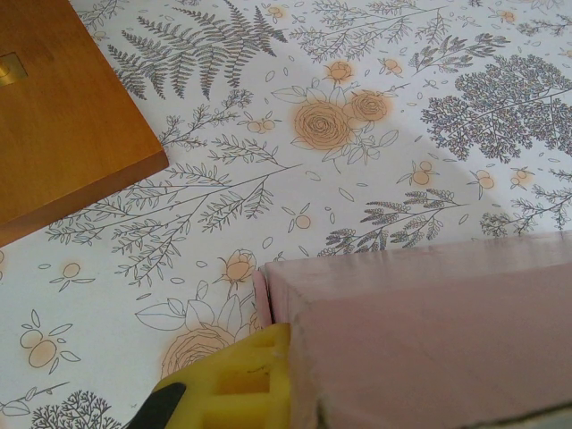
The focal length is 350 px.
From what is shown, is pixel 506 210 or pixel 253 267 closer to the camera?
pixel 253 267

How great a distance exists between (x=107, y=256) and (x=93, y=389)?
6.7 cm

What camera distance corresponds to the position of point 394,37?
0.973 ft

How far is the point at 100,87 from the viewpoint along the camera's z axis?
0.221 metres

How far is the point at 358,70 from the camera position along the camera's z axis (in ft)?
0.904

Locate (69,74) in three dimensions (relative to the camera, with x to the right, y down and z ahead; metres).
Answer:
(-0.142, -0.091, 0.223)

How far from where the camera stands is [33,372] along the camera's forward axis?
167 mm

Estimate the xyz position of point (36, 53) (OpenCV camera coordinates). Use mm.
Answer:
(-166, -107, 227)

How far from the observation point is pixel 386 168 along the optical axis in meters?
0.238

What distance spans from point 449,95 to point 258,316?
22.4 cm

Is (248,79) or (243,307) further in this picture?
(248,79)

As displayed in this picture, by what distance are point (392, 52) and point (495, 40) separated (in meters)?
0.103

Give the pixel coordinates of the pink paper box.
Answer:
(430, 330)

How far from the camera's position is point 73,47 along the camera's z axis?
0.233m

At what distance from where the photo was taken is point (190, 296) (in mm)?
189

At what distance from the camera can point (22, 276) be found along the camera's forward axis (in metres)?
0.185

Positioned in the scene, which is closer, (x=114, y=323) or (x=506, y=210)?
(x=114, y=323)
